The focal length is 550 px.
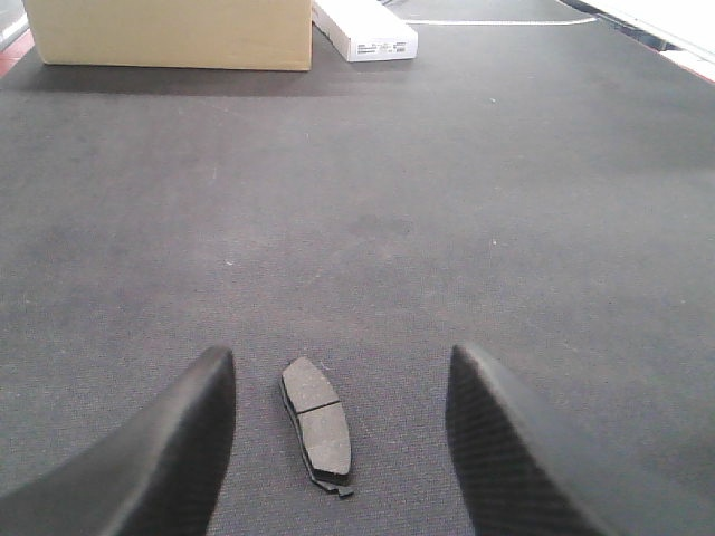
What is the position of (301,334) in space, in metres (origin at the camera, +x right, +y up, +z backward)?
(-0.037, -0.076, -0.463)

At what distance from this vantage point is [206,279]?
514mm

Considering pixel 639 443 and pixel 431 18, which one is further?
pixel 431 18

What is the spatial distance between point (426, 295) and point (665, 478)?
0.742 ft

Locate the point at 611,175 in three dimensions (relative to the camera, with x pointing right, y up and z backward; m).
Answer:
(0.349, 0.089, -0.727)

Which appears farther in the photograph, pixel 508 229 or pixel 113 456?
pixel 508 229

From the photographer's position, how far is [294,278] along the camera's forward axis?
52.3cm

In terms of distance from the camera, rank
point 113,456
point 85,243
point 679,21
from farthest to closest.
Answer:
point 679,21
point 85,243
point 113,456

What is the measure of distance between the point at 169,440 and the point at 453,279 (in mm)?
473

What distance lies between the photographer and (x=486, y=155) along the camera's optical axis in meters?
0.758

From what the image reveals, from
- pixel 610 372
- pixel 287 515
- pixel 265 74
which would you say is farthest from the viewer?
pixel 265 74

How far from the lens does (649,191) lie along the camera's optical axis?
697mm

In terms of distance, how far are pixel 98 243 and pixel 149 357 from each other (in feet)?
0.562

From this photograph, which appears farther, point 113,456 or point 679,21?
point 679,21

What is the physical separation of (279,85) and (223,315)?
560 millimetres

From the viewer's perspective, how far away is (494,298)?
515 mm

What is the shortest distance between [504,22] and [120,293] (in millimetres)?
1170

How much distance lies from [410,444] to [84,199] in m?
0.448

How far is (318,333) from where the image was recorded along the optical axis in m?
0.466

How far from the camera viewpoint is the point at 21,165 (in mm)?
669

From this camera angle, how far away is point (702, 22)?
3.683 feet

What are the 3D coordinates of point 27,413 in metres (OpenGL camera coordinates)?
(-0.221, -0.119, -0.388)

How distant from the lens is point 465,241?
0.587 meters
